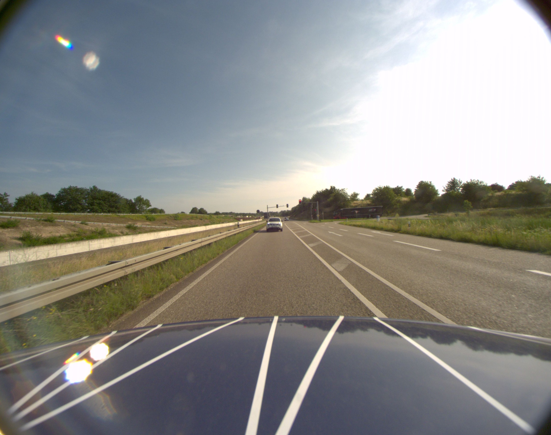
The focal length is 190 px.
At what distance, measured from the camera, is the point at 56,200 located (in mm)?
74262

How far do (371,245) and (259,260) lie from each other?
6.44m

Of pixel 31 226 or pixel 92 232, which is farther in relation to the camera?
pixel 92 232

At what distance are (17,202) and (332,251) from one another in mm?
105761

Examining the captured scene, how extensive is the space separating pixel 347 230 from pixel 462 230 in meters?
10.1

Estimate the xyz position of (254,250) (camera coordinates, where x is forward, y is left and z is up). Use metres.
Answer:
(10.00, 1.15, -1.59)

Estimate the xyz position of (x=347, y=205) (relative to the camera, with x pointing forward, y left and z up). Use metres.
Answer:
(79.04, -28.78, 5.82)

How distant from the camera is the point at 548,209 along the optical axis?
5325 centimetres

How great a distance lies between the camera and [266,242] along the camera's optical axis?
12.9m

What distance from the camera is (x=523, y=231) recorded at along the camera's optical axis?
10196mm

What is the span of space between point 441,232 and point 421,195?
76421 millimetres

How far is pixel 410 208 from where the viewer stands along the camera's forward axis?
73.3 meters

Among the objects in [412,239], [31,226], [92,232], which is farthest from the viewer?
[92,232]

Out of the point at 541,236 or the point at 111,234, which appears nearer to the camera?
the point at 541,236

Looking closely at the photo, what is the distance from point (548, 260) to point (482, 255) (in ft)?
5.00

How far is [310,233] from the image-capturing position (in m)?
17.6

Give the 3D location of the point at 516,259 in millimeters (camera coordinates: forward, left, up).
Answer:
(6789, -8418, -1399)

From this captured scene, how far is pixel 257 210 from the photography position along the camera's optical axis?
35755 millimetres

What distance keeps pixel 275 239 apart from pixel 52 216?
5692cm

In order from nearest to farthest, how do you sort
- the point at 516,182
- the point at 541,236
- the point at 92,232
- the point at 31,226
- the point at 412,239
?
the point at 541,236 < the point at 412,239 < the point at 31,226 < the point at 92,232 < the point at 516,182

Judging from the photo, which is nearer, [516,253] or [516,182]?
[516,253]

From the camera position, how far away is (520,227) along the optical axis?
1039 cm

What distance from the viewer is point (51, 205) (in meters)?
69.4
